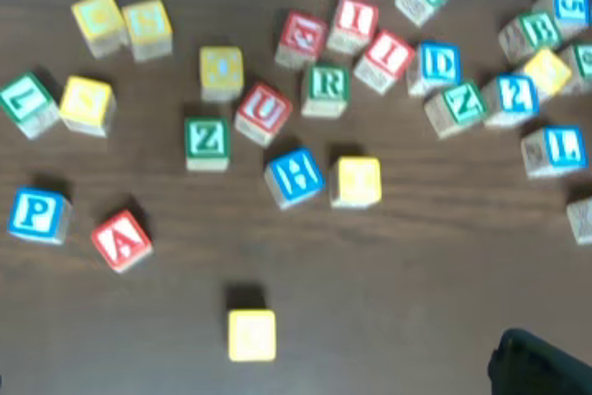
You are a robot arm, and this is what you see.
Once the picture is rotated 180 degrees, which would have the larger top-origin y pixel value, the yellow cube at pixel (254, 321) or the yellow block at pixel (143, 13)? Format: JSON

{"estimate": "the yellow block"}

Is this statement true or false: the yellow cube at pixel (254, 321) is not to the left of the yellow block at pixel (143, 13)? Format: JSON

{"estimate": "true"}

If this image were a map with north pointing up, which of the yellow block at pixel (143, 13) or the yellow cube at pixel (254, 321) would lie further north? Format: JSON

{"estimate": "the yellow block"}

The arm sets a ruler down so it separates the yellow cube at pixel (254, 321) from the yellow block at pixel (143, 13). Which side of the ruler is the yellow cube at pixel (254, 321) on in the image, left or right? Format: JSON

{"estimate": "right"}

